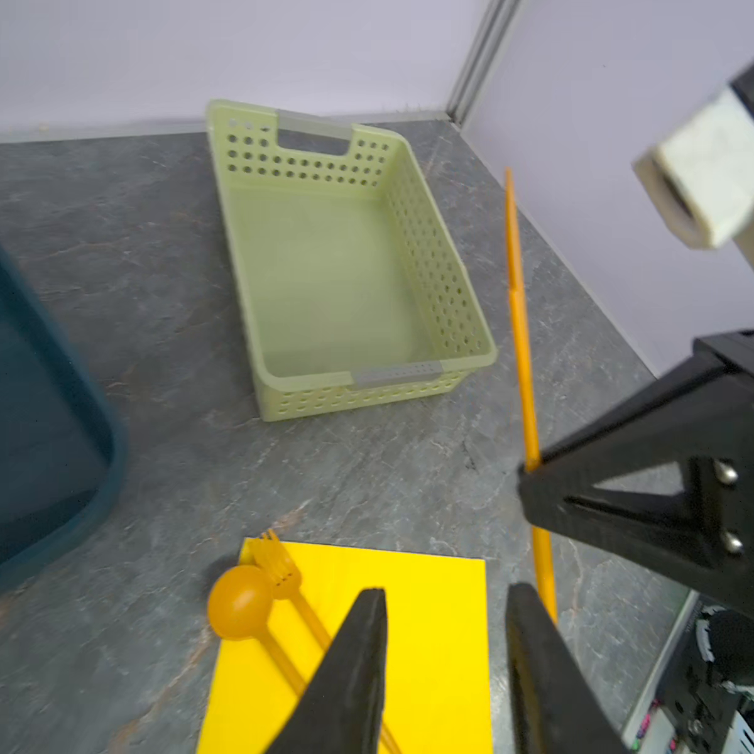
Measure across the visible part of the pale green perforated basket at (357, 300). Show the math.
Actual size ≈ 29.3 cm
Edges: (329, 121), (381, 403)
Size in the image = √((381 - 329)² + (403 - 121)²) = 287 px
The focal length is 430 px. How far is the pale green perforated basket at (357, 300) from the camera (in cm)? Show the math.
Depth = focal length · actual size / size in the image = 430 · 29.3 / 287 = 43.9 cm
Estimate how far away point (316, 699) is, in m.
0.064
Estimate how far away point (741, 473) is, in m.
0.117
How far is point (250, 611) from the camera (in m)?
0.284
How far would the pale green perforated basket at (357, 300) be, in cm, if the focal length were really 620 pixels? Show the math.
Depth = focal length · actual size / size in the image = 620 · 29.3 / 287 = 63.3 cm
